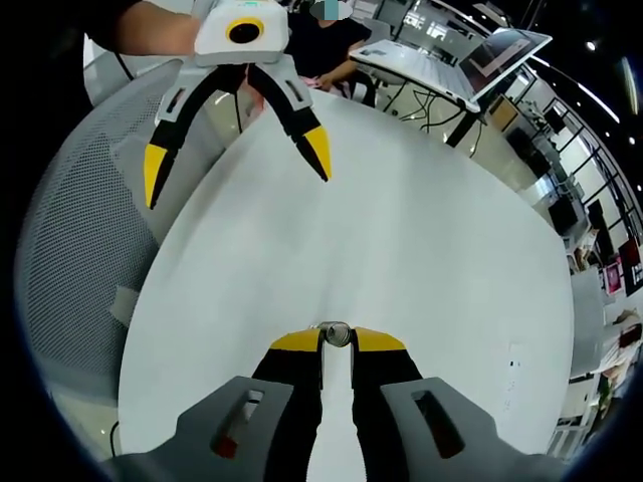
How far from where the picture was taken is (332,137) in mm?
341

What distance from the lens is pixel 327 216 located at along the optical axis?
0.267 m

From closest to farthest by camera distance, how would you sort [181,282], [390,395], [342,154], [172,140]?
[390,395] < [172,140] < [181,282] < [342,154]

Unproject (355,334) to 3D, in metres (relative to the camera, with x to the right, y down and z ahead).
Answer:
(0.013, 0.051, 0.102)

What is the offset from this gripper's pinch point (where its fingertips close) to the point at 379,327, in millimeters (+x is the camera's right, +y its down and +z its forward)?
(51, 39, 94)

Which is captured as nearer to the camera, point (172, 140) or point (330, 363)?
point (172, 140)

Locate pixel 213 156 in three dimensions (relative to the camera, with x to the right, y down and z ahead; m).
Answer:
(-0.174, -0.122, 0.268)

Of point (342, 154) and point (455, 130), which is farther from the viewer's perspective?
point (455, 130)

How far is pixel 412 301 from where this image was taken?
242mm

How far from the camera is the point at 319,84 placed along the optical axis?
2.418ft

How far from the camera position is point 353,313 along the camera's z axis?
0.726ft

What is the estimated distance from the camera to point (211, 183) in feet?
0.824

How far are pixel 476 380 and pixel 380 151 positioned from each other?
41.6cm

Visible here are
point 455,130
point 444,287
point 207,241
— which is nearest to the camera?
point 207,241

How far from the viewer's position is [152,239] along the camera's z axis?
0.203 meters

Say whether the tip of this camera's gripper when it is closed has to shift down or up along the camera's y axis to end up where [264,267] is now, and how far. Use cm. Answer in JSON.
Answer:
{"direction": "up", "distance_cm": 2.9}

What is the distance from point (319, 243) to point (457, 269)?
0.693ft

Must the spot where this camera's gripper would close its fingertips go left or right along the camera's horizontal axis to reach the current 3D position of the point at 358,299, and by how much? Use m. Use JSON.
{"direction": "right", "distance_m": 0.027}

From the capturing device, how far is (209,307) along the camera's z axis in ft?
0.617

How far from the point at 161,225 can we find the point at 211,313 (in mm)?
139

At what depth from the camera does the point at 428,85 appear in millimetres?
277

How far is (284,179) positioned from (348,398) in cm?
28.1

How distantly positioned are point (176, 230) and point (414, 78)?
43.9 centimetres

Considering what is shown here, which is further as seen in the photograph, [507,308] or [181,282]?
[507,308]

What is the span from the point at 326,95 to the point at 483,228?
440 millimetres

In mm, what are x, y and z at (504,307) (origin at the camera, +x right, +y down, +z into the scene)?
(314, 126, 273)

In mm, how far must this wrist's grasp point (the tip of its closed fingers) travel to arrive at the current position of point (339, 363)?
97
